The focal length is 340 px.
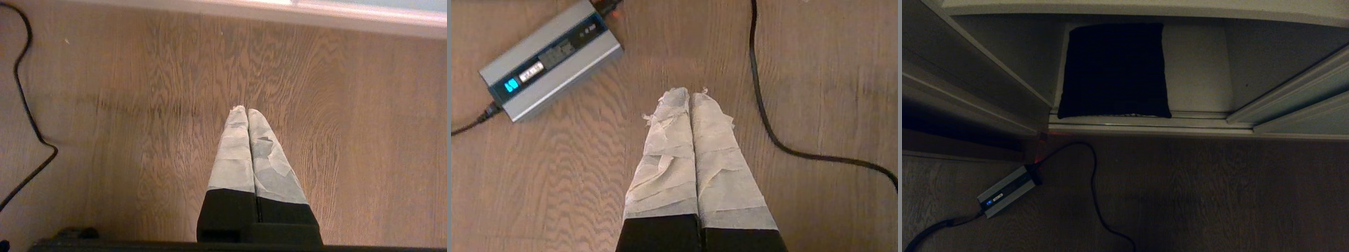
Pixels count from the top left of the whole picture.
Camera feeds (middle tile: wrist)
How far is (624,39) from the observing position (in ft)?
1.959

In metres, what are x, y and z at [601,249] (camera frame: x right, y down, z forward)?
(-0.131, 0.218, 0.603)

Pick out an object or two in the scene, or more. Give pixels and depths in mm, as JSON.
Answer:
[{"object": "grey power brick", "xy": [549, 60], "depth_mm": 541}]

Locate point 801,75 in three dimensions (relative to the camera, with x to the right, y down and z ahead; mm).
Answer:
(222, -90, 611)

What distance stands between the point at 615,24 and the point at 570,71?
124 mm

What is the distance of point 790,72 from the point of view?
610 millimetres

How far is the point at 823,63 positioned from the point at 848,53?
0.048 meters

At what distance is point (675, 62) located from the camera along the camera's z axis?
601mm

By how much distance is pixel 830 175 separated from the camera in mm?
617

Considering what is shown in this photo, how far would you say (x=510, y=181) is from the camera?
595mm

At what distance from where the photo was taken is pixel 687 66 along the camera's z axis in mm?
602

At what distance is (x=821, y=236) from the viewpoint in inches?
24.35

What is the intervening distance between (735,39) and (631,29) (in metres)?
0.184

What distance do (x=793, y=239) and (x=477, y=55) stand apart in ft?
2.131

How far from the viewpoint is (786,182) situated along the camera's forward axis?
0.614 meters
